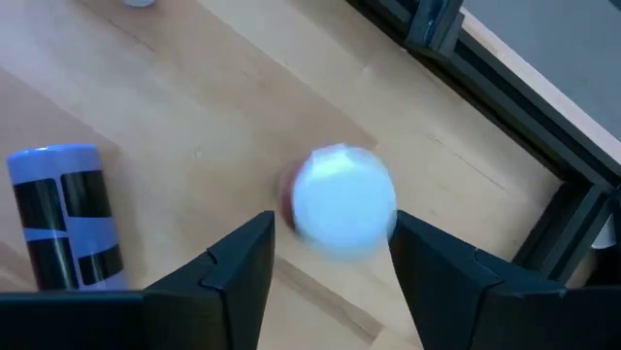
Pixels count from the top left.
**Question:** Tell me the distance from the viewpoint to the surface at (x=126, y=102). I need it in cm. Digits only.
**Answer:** 16.6

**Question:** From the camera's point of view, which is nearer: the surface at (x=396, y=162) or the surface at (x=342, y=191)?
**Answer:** surface at (x=342, y=191)

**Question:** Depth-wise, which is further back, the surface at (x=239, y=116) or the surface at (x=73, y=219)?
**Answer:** surface at (x=239, y=116)

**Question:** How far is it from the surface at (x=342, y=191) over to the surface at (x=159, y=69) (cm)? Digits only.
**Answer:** 13.6

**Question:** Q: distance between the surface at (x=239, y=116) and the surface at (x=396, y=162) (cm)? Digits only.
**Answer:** 9.4

